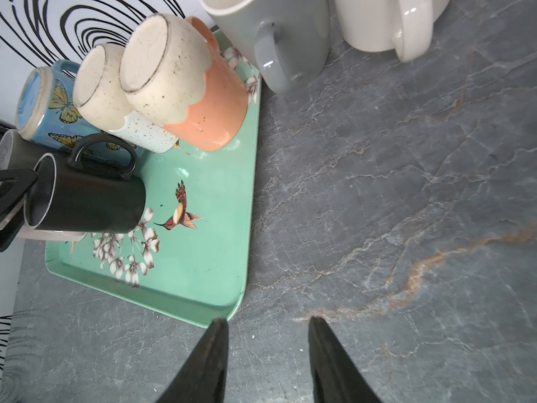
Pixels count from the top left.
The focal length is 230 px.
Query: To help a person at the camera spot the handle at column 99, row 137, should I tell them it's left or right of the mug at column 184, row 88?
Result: Left
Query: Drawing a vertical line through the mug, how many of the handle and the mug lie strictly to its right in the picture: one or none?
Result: None
